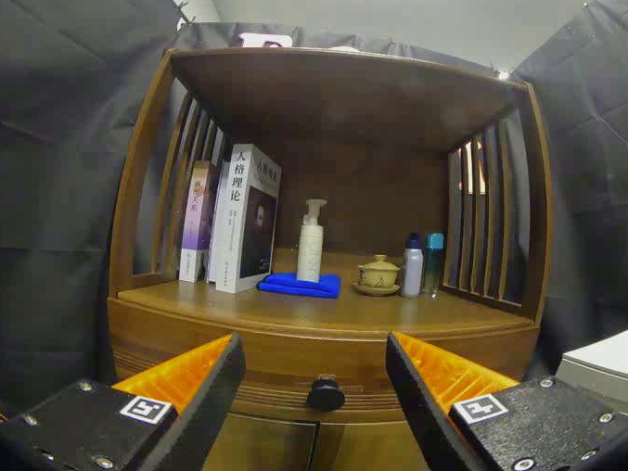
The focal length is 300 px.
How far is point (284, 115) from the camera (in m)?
0.565
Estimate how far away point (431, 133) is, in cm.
57.4
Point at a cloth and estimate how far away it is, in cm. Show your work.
Pixel: (279, 283)
Opposite edges: (260, 283), (339, 286)
Apparent size = sqrt((339 - 260)**2 + (286 - 283)**2) = 79 px
Actual size ~ 13.4 cm
Depth = focal length * actual size / apparent size = 300 * 13.4 / 79 = 50.9 cm
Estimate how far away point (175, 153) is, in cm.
44.4
